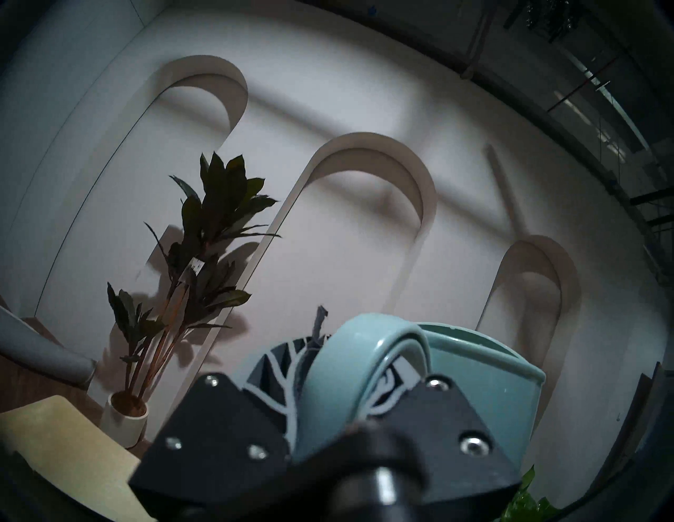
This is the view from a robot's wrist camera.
Q1. How far away does the spot at pixel (145, 352) sit from the point where this was shot?
[A] 0.61 m
[B] 1.12 m
A1. [B] 1.12 m

Q2. What's the z-distance of the spot at pixel (341, 28) from the camera?
[A] 0.92 m
[B] 0.31 m
[C] 0.54 m
[D] 1.58 m
A2. [D] 1.58 m

Q3. The spot at pixel (329, 252) is how far from the camera?
[A] 2.56 m
[B] 1.56 m
A3. [B] 1.56 m

Q4. If I'm looking through this camera, how far away is the spot at pixel (236, 217)?
[A] 2.16 m
[B] 0.62 m
[C] 1.16 m
A4. [C] 1.16 m

Q5. Give the depth of the spot at pixel (246, 375) relative to the camera.
[A] 0.15 m
[B] 0.08 m
A5. [B] 0.08 m

Q6. Find the distance between the spot at pixel (530, 81) and the camera.
[A] 2.69 m
[B] 4.71 m
A6. [A] 2.69 m

